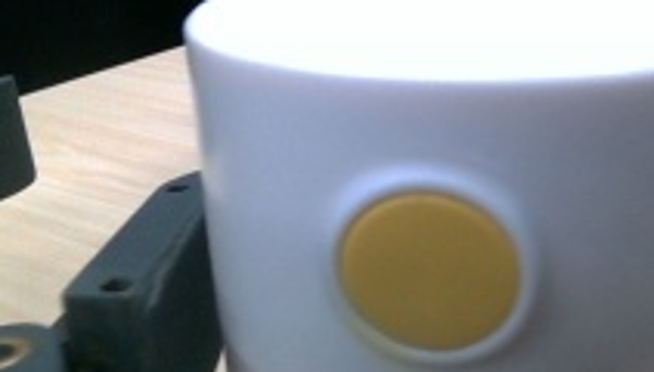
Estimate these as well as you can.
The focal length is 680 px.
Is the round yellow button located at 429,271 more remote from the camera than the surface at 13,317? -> Nope.
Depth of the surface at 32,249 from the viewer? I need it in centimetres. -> I'd estimate 30.9 centimetres.
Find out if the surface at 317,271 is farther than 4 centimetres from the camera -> Yep.
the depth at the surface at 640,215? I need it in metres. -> Depth: 0.056 metres.
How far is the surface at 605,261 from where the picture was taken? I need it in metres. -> Looks like 0.057 metres.
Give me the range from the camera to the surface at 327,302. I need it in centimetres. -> The camera is 6.2 centimetres from the surface at 327,302.
